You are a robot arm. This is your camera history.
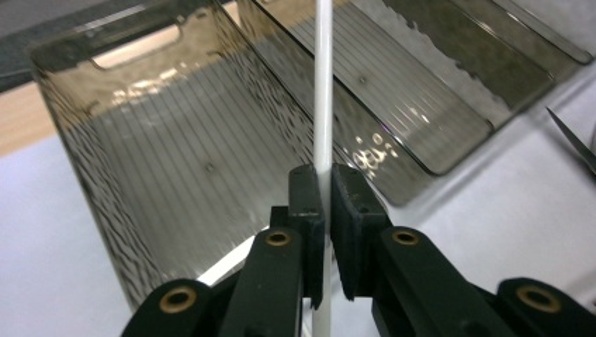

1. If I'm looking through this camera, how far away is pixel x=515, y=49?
10.4 inches
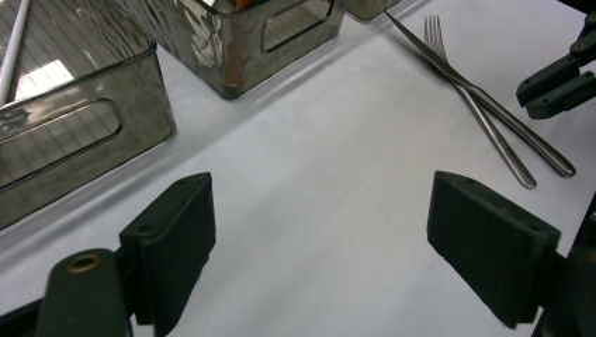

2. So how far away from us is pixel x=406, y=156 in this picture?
9.8 inches
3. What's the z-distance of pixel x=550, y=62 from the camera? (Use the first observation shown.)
10.7 inches
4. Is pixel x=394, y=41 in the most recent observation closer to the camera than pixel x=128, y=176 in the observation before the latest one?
no
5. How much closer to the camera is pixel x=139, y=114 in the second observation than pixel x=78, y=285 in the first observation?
2.0 inches
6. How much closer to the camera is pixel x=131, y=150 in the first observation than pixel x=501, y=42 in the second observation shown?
2.7 inches
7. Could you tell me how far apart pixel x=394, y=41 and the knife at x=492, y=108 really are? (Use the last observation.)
4.7 inches
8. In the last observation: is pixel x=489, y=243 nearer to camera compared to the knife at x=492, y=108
yes
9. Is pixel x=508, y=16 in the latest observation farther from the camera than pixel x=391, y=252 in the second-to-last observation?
yes
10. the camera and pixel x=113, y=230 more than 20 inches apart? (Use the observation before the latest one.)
no
